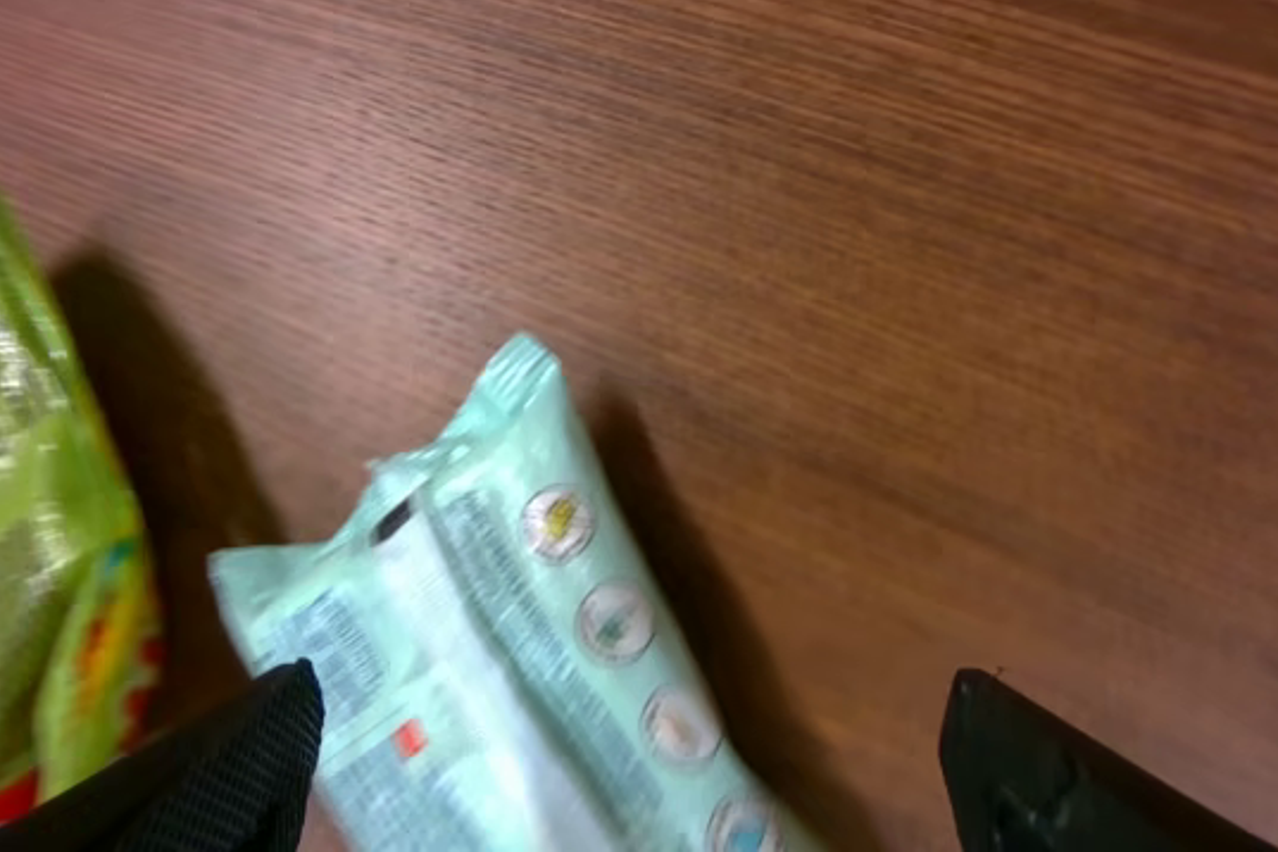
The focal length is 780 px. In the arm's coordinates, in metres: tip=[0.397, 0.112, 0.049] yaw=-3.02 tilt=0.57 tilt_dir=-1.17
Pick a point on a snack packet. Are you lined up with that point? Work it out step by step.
Snack packet: at (15, 605)
Going straight down, the gripper lands at: (671, 649)
Error right in the picture: about -0.136 m
Error up in the picture: about 0.003 m
Picture right, in the arm's axes = (cos(yaw), sin(yaw)) = (cos(-3.02), sin(-3.02)) = (-0.993, -0.121)
Picture up, in the arm's axes = (-sin(yaw), cos(yaw)) = (0.121, -0.993)
Move = error right * picture right + error up * picture up = -0.136 * (-0.993, -0.121) + 0.003 * (0.121, -0.993) = (0.135, 0.013) m
Goal = tip + move = (0.397, 0.112) + (0.135, 0.013) = (0.532, 0.125) m
Length of the move = sqrt(0.135^2 + 0.013^2) = 0.136 m
Lined up (within 0.02 m)? 0.136 >= 0.02, so no
